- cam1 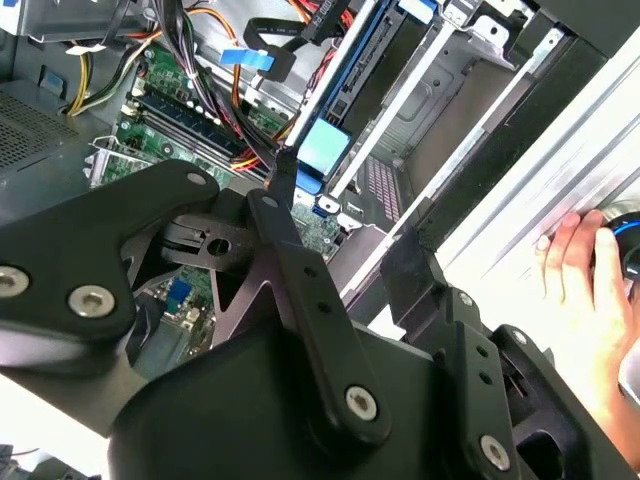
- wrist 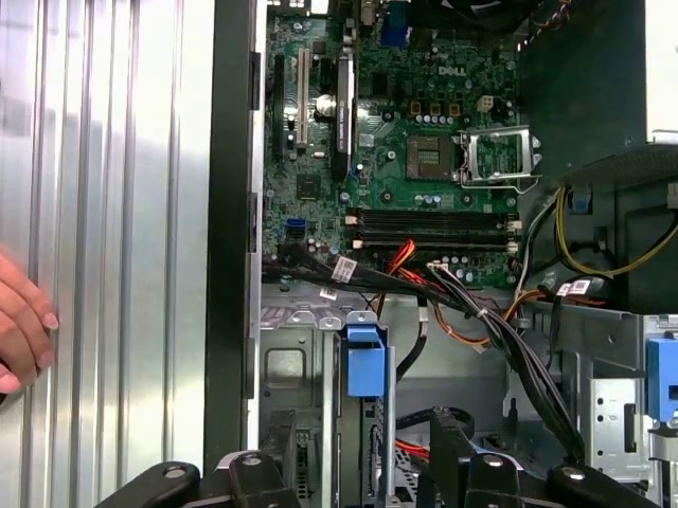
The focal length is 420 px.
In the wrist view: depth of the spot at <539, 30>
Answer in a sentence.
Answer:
It's 37.0 centimeters away.
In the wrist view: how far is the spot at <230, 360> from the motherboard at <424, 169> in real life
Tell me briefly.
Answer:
roughly 25.4 centimeters
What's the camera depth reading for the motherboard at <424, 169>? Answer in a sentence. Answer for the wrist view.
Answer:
The camera is 38.3 centimeters from the motherboard at <424, 169>.
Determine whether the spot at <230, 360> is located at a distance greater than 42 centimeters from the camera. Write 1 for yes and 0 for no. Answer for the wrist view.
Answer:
0
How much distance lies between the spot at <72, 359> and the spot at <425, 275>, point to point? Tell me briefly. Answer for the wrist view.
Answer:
Just about 31.7 centimeters.
